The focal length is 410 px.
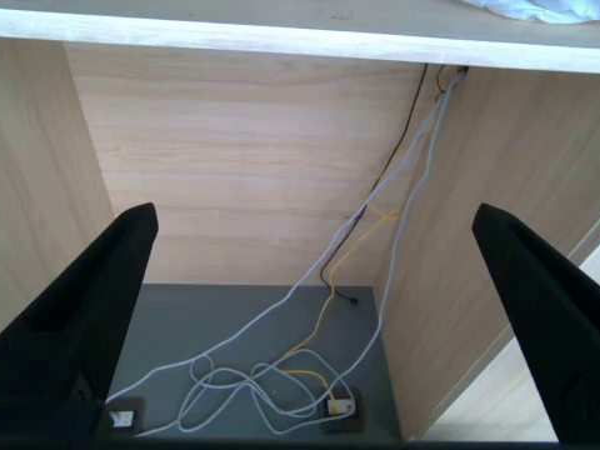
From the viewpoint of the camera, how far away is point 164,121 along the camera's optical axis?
0.915 metres

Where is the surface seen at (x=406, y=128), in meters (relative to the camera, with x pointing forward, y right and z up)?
(0.954, 0.241, 0.217)

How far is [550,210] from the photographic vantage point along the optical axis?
0.593 meters

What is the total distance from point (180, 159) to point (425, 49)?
808mm

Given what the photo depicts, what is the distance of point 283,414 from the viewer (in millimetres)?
1089

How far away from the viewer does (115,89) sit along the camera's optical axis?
85.3 centimetres

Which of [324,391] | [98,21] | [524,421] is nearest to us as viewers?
[98,21]

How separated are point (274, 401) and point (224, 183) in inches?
23.43

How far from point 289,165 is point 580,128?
2.003 ft

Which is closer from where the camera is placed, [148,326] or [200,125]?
[200,125]

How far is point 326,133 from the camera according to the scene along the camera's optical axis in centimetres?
96.1

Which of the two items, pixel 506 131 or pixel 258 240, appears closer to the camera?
pixel 506 131

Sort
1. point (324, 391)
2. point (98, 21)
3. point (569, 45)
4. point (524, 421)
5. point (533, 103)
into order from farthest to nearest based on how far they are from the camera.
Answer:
point (324, 391) → point (524, 421) → point (533, 103) → point (569, 45) → point (98, 21)

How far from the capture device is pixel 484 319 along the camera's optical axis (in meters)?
0.740

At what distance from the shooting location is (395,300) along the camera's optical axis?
114.9 centimetres

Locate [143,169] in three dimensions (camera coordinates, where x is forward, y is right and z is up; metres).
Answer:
(0.998, -0.378, 0.133)

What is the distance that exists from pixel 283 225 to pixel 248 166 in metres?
0.221

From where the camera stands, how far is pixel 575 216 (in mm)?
550

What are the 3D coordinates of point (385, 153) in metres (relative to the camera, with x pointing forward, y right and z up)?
(1.006, 0.204, 0.170)

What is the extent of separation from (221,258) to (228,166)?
342mm

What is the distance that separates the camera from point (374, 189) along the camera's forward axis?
3.527ft

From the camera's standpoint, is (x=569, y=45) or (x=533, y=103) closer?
(x=569, y=45)

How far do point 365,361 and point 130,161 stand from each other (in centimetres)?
83.6
